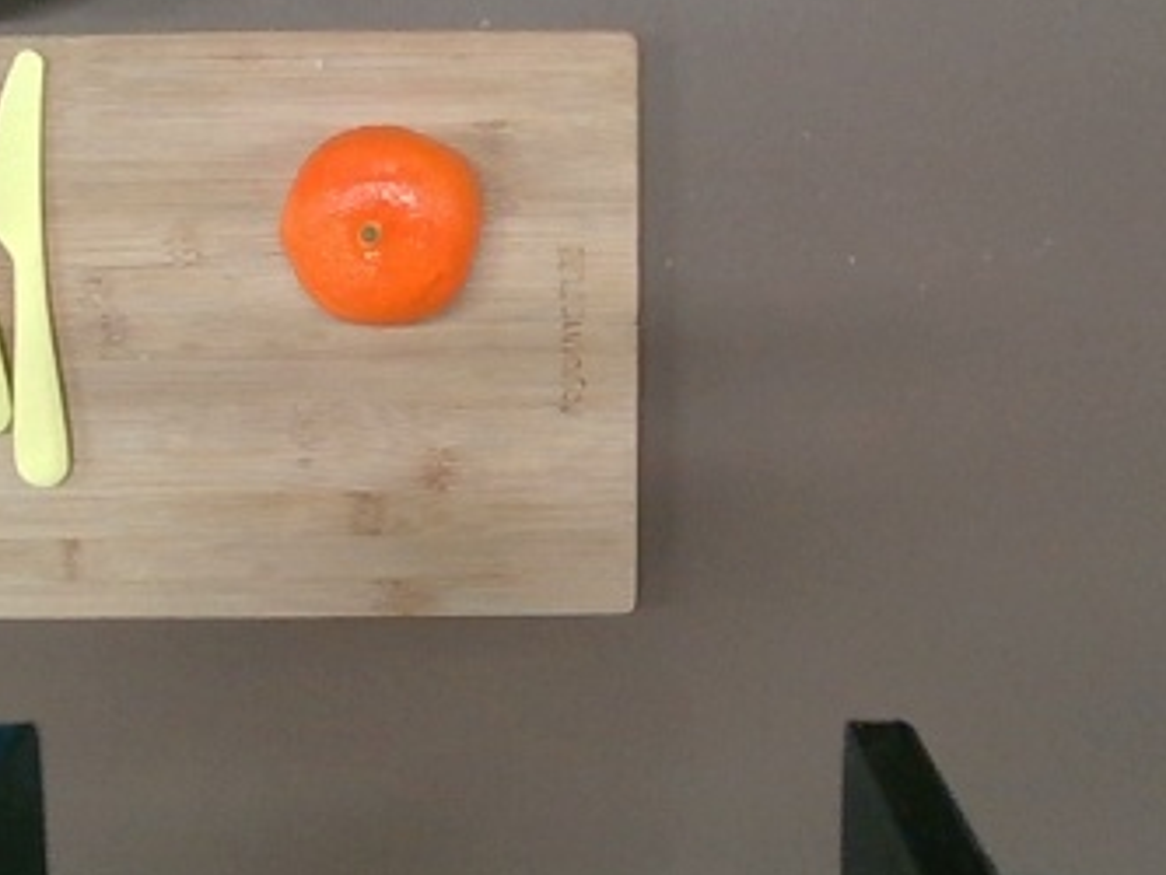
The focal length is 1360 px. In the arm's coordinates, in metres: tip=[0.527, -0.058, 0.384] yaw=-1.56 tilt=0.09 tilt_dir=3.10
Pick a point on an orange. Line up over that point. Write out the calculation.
Orange: at (376, 229)
Spot straight below the gripper: (511, 223)
Error right in the picture ~ -0.047 m
Error up in the picture ~ 0.010 m
Picture right, in the arm's axes = (cos(yaw), sin(yaw)) = (cos(-1.56), sin(-1.56)) = (0.011, -1.000)
Picture up, in the arm's axes = (-sin(yaw), cos(yaw)) = (1.000, 0.011)
Move = error right * picture right + error up * picture up = -0.047 * (0.011, -1.000) + 0.010 * (1.000, 0.011) = (0.009, 0.047) m
Target = tip + move = (0.527, -0.058) + (0.009, 0.047) = (0.536, -0.011) m
Distance to move = sqrt(0.009**2 + 0.047**2) = 0.048 m
Lined up already (within 0.02 m)? 0.048 >= 0.02, so no
